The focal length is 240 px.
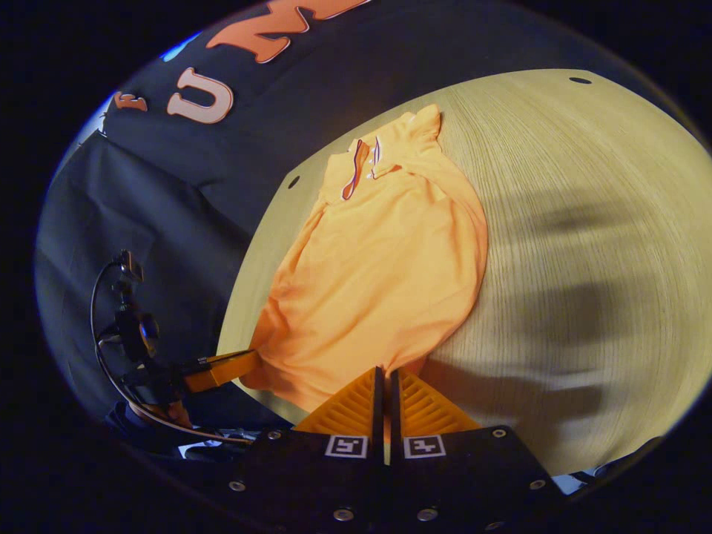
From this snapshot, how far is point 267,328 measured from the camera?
280 millimetres

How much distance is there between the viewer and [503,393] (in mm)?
105

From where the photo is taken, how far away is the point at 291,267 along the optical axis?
0.326 metres

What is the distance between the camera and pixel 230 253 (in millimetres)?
918

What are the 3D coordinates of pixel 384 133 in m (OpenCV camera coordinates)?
(0.044, -0.273, 0.365)

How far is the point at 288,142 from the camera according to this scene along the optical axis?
0.665 metres

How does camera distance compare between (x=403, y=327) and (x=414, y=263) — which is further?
(x=414, y=263)

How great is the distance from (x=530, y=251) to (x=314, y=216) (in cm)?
29.8

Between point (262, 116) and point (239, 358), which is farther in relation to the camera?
point (262, 116)

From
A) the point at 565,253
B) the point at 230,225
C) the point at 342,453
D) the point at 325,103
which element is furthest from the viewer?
the point at 230,225

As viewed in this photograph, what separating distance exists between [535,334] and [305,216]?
1.389ft

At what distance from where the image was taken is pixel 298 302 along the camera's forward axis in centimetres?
27.4

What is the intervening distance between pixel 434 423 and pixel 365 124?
711mm

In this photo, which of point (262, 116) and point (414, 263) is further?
point (262, 116)

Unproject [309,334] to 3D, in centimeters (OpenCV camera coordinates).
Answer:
(-4.8, 7.8, 23.2)

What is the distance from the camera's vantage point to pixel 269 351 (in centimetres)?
26.1

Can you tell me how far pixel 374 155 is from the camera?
34.5 centimetres

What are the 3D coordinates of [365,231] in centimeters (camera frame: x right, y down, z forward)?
(1.0, -4.5, 26.1)

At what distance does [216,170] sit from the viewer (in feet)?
2.438

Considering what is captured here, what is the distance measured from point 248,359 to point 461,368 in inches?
9.31

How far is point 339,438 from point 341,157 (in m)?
0.467

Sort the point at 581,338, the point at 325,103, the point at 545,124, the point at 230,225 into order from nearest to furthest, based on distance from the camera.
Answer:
the point at 581,338 < the point at 545,124 < the point at 325,103 < the point at 230,225
